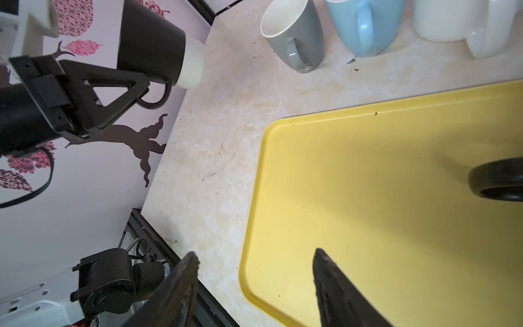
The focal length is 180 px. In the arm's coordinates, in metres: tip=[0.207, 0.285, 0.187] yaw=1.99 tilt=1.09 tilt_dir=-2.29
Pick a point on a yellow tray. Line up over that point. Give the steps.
Yellow tray: at (362, 191)
Where the gripper would land: (347, 259)
Error right in the image ~ 0.033 m
Error up in the image ~ 0.071 m
Image right, in the arm's axes = (cos(yaw), sin(yaw)) = (cos(1.99), sin(1.99)) = (-0.407, 0.913)
Image up, in the arm's axes = (-sin(yaw), cos(yaw)) = (-0.913, -0.407)
Move = error right * image right + error up * image up = 0.033 * (-0.407, 0.913) + 0.071 * (-0.913, -0.407) = (-0.078, 0.001) m
Target = tip + move = (0.207, 0.285) + (-0.078, 0.001) = (0.129, 0.286) m
Distance to move = sqrt((-0.078)**2 + 0.001**2) = 0.078 m
Already lined up (within 0.02 m)? 0.078 >= 0.02, so no
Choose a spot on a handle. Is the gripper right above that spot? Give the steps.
Handle: at (300, 63)
Where the gripper would land: (347, 259)
Error right in the image ~ 0.003 m
Error up in the image ~ 0.247 m
Image right, in the arm's axes = (cos(yaw), sin(yaw)) = (cos(1.99), sin(1.99)) = (-0.407, 0.913)
Image up, in the arm's axes = (-sin(yaw), cos(yaw)) = (-0.913, -0.407)
Move = error right * image right + error up * image up = 0.003 * (-0.407, 0.913) + 0.247 * (-0.913, -0.407) = (-0.227, -0.098) m
Target = tip + move = (0.207, 0.285) + (-0.227, -0.098) = (-0.020, 0.187) m
Distance to move = sqrt((-0.227)**2 + (-0.098)**2) = 0.247 m
Lined up (within 0.02 m)? 0.247 >= 0.02, so no
